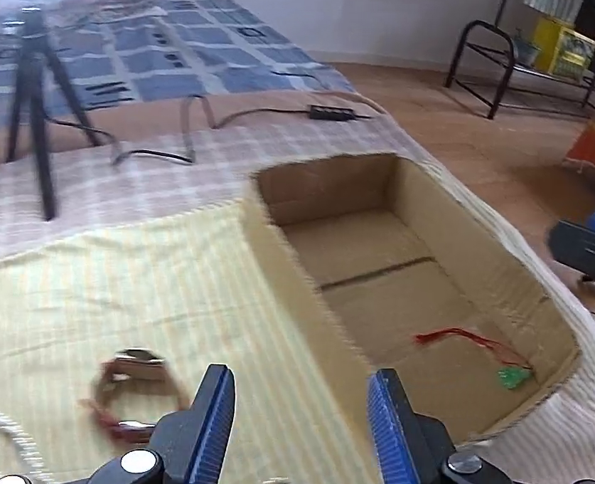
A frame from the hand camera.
I'd like the distance from the camera to the point at (x=61, y=260). A rough figure will do.

The point at (x=61, y=260) sits about 326mm away.

Is the point at (x=101, y=353) nearer to the point the photo was taken from than the point at (x=426, y=22)?

Yep

Distance of the point at (x=144, y=421) from the lens? A rough figure will do.

The depth is 243mm.

Estimate the camera's range to the point at (x=219, y=296). A rough figure will do.

About 328mm from the camera.

How far does the point at (x=61, y=260) sit from the point at (x=101, y=353)? A rough figure will do.

Around 101mm, point to point.

What is the direct line distance between the point at (x=219, y=296) and the point at (x=144, y=421)? A rough figure will do.

~115mm

Need depth of the point at (x=497, y=354) from the camera. A rough figure will do.

Its depth is about 318mm.

